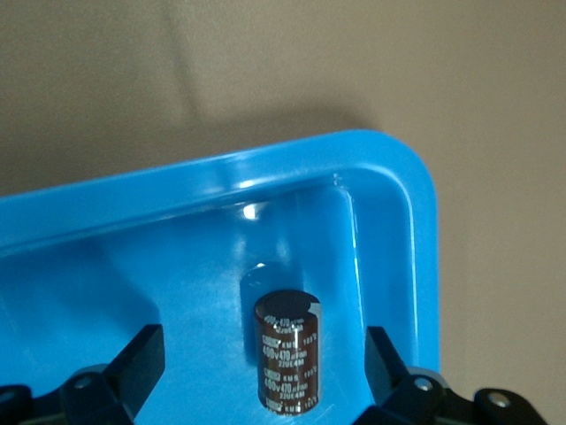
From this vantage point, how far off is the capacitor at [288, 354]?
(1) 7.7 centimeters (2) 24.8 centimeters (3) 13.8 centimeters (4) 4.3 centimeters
(3) 13.8 centimeters
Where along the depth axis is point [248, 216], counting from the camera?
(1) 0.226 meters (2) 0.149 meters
(2) 0.149 meters
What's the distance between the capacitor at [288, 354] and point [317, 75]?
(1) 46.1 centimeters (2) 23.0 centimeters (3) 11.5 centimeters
(3) 11.5 centimeters
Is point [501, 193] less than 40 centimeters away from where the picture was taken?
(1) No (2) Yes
(2) Yes
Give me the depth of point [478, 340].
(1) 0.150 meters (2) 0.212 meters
(2) 0.212 meters
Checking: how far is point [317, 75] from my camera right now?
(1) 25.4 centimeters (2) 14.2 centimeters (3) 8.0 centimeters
(2) 14.2 centimeters
